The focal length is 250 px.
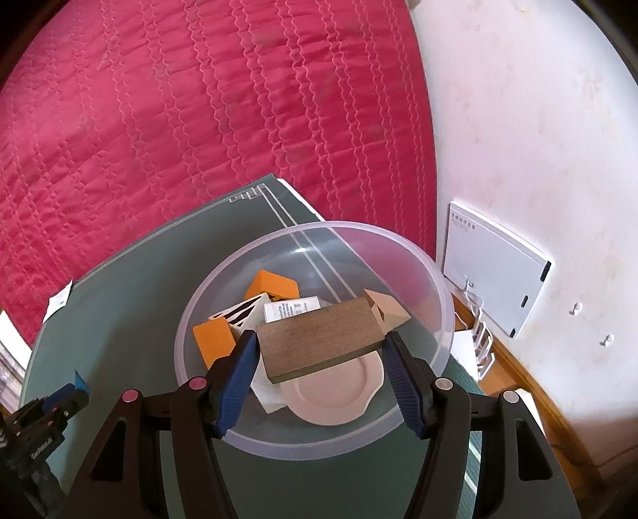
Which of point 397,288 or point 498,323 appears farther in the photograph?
point 498,323

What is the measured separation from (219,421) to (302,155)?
0.574 metres

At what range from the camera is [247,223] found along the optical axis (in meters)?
0.387

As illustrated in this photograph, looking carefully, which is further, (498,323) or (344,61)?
(498,323)

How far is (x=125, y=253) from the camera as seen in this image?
444 millimetres

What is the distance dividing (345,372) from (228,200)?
45.6 cm

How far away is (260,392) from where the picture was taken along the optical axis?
157 millimetres

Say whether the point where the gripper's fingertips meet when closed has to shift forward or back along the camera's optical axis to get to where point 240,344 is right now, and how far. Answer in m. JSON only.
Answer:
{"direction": "back", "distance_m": 0.027}

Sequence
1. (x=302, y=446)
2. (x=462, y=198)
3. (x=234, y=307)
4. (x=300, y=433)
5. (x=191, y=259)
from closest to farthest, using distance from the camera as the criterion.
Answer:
(x=302, y=446)
(x=300, y=433)
(x=234, y=307)
(x=191, y=259)
(x=462, y=198)

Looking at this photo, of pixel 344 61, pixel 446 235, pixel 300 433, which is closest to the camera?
pixel 300 433

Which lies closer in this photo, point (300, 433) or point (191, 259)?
point (300, 433)

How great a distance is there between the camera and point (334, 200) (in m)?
0.620

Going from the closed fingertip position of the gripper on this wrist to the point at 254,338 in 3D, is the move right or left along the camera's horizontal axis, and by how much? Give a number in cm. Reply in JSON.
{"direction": "left", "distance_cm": 3.2}

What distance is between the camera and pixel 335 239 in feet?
0.877

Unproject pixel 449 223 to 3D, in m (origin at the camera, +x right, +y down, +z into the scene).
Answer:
(0.452, -0.166, 0.766)

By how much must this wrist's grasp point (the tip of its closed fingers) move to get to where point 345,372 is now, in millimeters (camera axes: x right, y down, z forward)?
(15, 29, 21)

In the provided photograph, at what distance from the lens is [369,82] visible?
47.9 centimetres

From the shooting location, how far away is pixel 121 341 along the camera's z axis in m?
0.237

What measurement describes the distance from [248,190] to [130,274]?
309 millimetres

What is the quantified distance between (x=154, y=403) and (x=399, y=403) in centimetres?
9.2

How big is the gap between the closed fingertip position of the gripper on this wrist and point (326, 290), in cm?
11.0

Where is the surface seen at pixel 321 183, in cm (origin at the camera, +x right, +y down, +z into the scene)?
(0.3, -21.7, 58.7)

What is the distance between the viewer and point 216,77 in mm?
367

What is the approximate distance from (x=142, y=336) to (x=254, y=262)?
17.4 centimetres

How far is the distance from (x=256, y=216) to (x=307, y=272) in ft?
0.624

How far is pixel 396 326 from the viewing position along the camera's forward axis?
189 mm

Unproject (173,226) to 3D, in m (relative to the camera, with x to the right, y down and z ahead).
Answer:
(-0.321, -0.097, 0.466)
